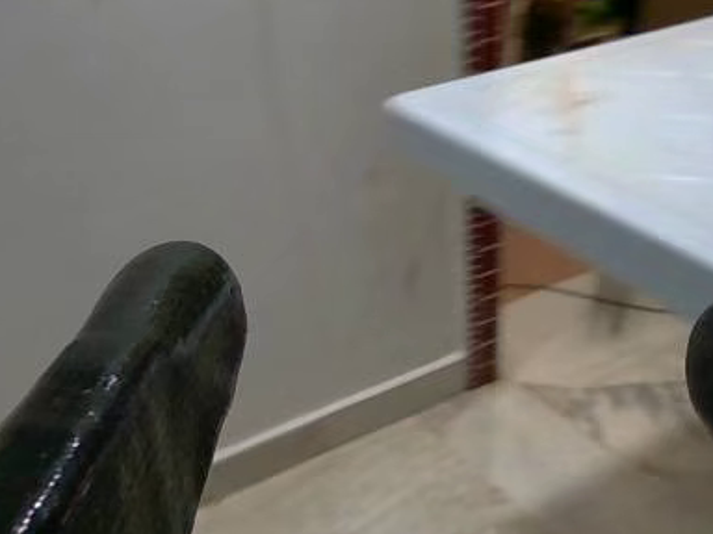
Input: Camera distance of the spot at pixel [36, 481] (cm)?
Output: The spot at pixel [36, 481] sits about 6.1 centimeters away.
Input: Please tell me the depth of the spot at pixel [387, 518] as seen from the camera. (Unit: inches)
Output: That's 46.0 inches.
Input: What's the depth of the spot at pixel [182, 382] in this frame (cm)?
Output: Around 8.1 centimeters.
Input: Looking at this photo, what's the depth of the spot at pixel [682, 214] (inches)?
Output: Its depth is about 16.4 inches.
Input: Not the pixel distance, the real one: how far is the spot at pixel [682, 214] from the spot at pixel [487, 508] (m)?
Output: 0.842 meters or so.
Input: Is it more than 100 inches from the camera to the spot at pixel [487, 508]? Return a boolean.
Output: False
